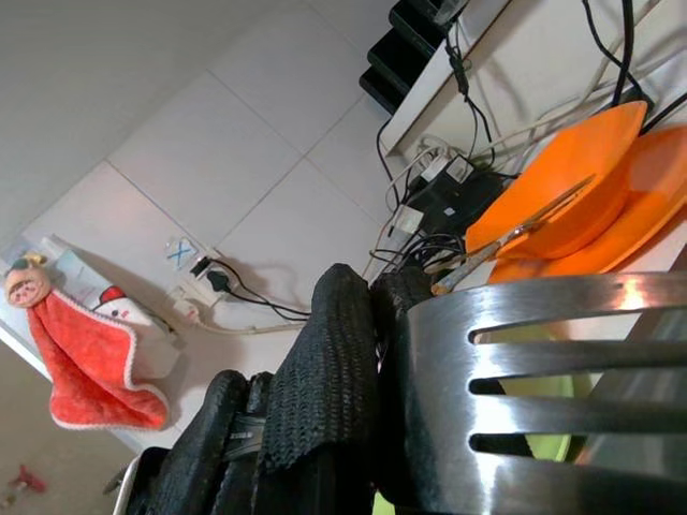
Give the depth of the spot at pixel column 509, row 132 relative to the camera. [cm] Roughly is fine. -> 62
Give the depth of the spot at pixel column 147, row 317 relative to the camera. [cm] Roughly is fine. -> 73
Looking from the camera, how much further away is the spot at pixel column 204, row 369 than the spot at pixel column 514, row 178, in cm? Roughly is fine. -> 16
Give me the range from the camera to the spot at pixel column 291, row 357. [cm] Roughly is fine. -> 7
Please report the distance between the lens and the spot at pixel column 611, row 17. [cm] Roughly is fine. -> 42
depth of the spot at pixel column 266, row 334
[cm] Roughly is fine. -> 83
